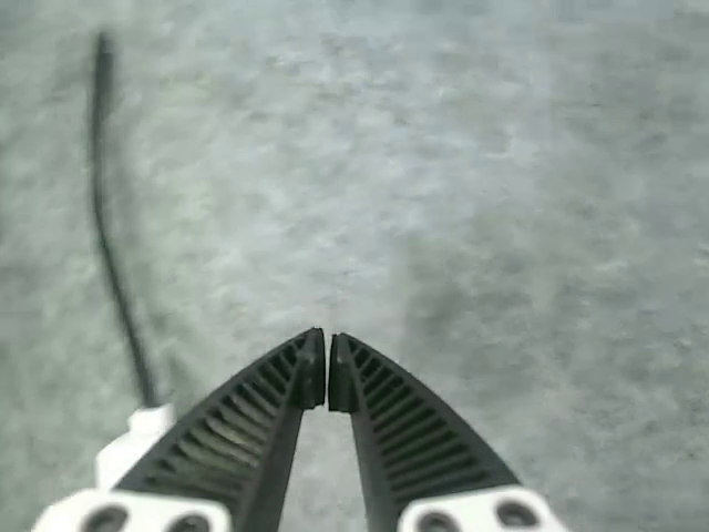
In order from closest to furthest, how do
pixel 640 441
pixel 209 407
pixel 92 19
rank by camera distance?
pixel 209 407 → pixel 640 441 → pixel 92 19

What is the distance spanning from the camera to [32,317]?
174 mm

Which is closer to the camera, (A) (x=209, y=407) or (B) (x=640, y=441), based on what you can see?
(A) (x=209, y=407)

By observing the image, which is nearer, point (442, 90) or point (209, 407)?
point (209, 407)

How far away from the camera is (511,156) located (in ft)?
0.541

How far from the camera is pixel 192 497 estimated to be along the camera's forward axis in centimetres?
7.7

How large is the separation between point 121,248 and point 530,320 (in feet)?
0.458

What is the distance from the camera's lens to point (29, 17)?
180 mm

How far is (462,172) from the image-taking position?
0.544ft

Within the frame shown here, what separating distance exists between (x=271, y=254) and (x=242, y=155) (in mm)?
36

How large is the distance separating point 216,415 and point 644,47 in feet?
0.560

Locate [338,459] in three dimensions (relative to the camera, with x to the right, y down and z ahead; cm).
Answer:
(-0.9, 6.3, 16.3)

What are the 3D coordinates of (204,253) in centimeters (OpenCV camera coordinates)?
(-5.5, -0.5, 17.0)

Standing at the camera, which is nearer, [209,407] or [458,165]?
[209,407]

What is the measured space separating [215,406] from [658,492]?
0.462ft

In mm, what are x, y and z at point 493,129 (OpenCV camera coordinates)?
(42, -46, 166)

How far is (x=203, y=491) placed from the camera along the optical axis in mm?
79

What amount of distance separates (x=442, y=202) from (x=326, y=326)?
0.185ft

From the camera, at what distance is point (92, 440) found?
17.0 centimetres

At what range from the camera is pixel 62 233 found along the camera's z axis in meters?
0.174

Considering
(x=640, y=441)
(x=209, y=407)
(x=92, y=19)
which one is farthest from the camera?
(x=92, y=19)

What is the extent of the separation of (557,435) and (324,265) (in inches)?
3.64

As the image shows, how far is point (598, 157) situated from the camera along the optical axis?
0.163 metres
